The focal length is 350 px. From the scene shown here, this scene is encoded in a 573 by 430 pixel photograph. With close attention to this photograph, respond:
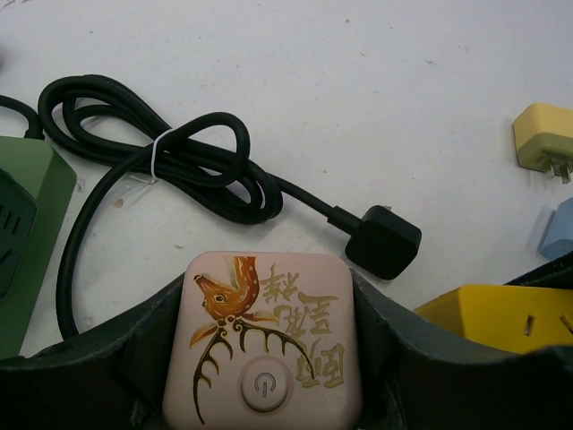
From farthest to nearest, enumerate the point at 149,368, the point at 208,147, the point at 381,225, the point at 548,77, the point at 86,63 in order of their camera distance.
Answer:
the point at 548,77 → the point at 86,63 → the point at 208,147 → the point at 381,225 → the point at 149,368

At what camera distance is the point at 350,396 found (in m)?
0.095

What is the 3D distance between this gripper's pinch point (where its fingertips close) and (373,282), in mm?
86

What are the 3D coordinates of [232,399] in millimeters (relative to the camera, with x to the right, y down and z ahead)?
(-16, 49, 93)

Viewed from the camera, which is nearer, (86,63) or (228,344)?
(228,344)

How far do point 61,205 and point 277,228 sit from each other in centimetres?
12.6

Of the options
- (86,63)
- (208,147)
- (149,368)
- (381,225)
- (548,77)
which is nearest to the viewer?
(149,368)

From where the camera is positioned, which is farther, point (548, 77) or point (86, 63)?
point (548, 77)

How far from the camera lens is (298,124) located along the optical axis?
254mm

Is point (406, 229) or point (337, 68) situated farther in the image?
point (337, 68)

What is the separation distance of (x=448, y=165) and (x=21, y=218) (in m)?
0.261

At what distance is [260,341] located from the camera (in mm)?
100

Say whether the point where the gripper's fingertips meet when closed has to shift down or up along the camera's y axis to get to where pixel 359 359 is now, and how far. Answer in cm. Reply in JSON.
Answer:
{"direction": "down", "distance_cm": 1.8}

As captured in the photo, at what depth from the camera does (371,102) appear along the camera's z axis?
0.891 ft

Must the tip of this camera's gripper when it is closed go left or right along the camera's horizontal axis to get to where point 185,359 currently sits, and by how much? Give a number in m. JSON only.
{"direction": "left", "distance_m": 0.022}

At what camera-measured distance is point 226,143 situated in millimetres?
239

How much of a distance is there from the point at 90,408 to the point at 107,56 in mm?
269

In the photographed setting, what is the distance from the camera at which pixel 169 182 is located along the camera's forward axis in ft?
0.707

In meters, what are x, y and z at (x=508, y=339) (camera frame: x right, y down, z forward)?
(0.065, 0.036, 0.104)

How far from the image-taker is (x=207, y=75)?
0.262 m

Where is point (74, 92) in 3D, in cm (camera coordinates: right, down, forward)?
(-14.1, -8.1, 22.4)

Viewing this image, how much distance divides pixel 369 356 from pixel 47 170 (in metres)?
0.186

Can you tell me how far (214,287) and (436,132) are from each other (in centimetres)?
22.6

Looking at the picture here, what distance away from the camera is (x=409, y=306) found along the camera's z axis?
0.681ft

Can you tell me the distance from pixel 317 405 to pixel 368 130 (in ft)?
0.686

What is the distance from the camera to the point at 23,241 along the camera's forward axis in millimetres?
160

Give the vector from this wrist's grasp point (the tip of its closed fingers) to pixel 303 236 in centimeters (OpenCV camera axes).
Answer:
(1.5, -1.3, 7.0)
